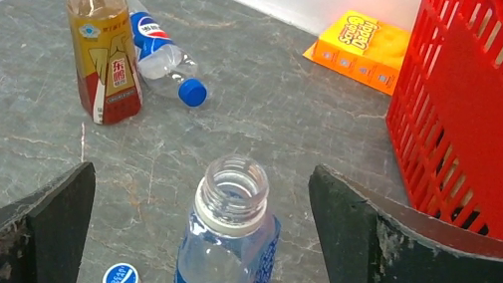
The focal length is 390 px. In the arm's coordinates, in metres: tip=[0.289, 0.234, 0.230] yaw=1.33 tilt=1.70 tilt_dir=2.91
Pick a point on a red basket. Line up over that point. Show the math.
Red basket: at (458, 86)
Where the gripper would land: (200, 207)
Error right in the picture ≈ 0.203 m
Error up in the picture ≈ 0.143 m
Picture right, in the arm's axes = (cos(yaw), sin(yaw)) = (cos(1.33), sin(1.33)) = (0.238, 0.971)
Picture up, in the arm's axes = (-sin(yaw), cos(yaw)) = (-0.971, 0.238)
Move = error right × picture right + error up × picture up = 0.203 × (0.238, 0.971) + 0.143 × (-0.971, 0.238) = (-0.091, 0.231) m
New position = tip + move = (0.289, 0.234) + (-0.091, 0.231) = (0.198, 0.465) m
Length of the move = √((-0.091)² + 0.231²) = 0.248 m
Lined up before the move (within 0.02 m)? 0.248 ≥ 0.02, so no
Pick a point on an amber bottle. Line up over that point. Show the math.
Amber bottle: at (101, 51)
Where the gripper would land: (200, 207)
Error right in the picture ≈ -0.098 m
Error up in the picture ≈ 0.241 m
Picture right, in the arm's axes = (cos(yaw), sin(yaw)) = (cos(1.33), sin(1.33)) = (0.238, 0.971)
Picture up, in the arm's axes = (-sin(yaw), cos(yaw)) = (-0.971, 0.238)
Move = error right × picture right + error up × picture up = -0.098 × (0.238, 0.971) + 0.241 × (-0.971, 0.238) = (-0.257, -0.038) m
New position = tip + move = (0.289, 0.234) + (-0.257, -0.038) = (0.032, 0.196) m
Length of the move = √((-0.257)² + (-0.038)²) = 0.260 m
Lined up before the move (within 0.02 m)? 0.260 ≥ 0.02, so no
